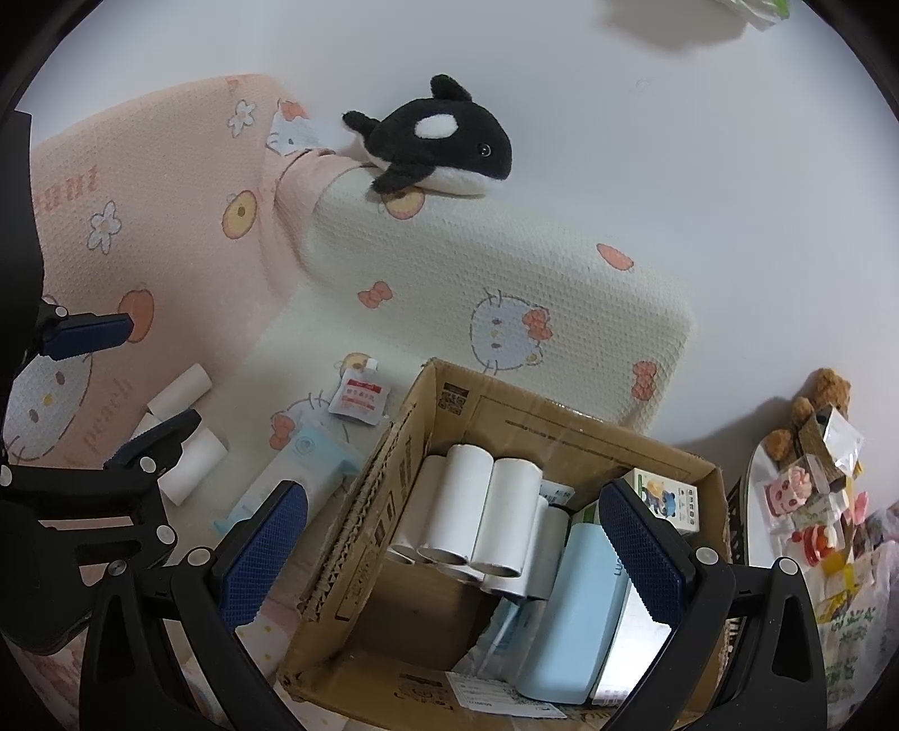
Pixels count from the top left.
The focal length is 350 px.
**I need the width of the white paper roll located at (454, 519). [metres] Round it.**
0.04

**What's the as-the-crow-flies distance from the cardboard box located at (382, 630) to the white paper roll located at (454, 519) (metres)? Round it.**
0.15

